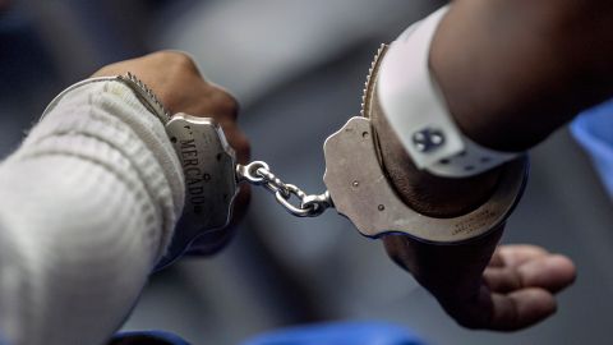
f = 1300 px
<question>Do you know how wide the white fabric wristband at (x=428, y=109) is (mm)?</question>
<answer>roughly 27 millimeters</answer>
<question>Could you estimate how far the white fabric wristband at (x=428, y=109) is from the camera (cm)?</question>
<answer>The depth is 60 centimeters.</answer>
